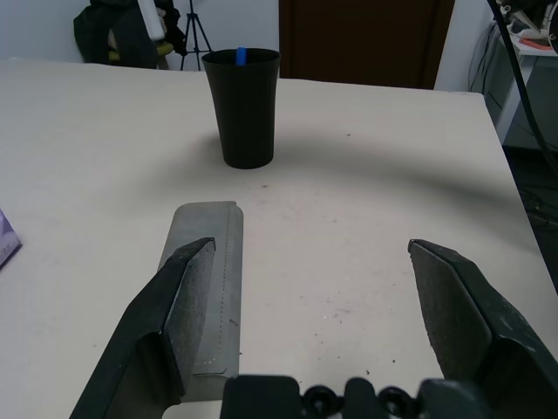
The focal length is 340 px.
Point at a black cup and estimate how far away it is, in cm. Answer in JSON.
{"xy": [242, 89], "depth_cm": 33.5}
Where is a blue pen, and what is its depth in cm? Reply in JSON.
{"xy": [241, 52], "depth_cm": 38.1}
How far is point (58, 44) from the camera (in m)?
1.55
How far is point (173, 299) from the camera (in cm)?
8.1
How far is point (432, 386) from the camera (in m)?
0.06
